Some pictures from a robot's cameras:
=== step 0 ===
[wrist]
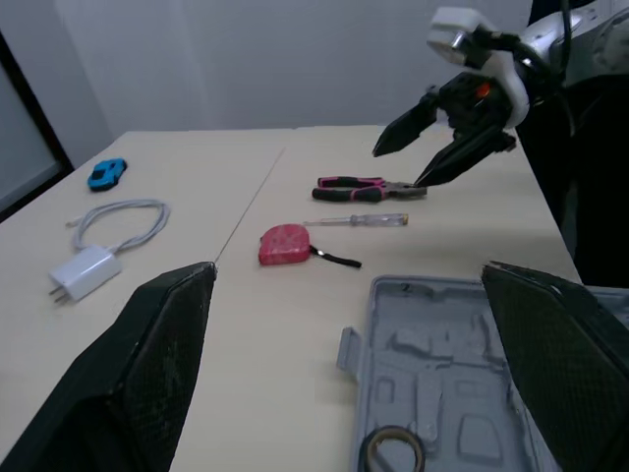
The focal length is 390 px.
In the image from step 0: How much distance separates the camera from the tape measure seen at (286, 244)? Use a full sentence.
The distance between the lens and the tape measure seen at (286, 244) is 447 millimetres.
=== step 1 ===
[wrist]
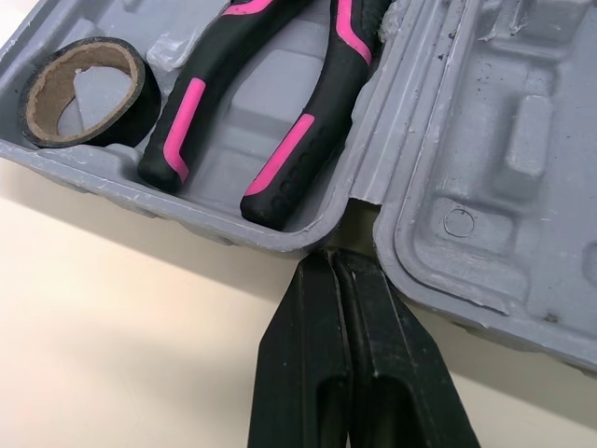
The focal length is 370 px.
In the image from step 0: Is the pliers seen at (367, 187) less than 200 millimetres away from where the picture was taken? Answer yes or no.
No
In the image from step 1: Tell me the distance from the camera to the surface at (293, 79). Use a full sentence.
From the look of it, the surface at (293, 79) is 116 millimetres from the camera.
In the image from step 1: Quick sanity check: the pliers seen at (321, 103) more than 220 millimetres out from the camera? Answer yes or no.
No
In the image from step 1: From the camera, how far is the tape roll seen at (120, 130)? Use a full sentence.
The depth of the tape roll seen at (120, 130) is 113 millimetres.
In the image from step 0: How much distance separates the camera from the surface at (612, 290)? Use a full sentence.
The depth at the surface at (612, 290) is 332 millimetres.
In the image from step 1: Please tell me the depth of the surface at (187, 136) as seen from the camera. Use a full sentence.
The distance between the lens and the surface at (187, 136) is 105 millimetres.
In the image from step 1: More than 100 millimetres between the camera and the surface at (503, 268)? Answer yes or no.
No
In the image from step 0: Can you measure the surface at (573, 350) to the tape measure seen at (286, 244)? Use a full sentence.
The distance separating the surface at (573, 350) and the tape measure seen at (286, 244) is roughly 388 millimetres.
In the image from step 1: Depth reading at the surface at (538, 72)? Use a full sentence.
The camera sees the surface at (538, 72) at a depth of 109 millimetres.
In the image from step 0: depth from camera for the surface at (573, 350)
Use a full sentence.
Relative to the camera, the surface at (573, 350) sits at a depth of 67 millimetres.
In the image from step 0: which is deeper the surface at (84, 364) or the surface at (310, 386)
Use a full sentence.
Between the surface at (310, 386) and the surface at (84, 364), the one that lies farther from the camera is the surface at (310, 386).
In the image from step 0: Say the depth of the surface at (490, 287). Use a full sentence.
The depth of the surface at (490, 287) is 99 millimetres.
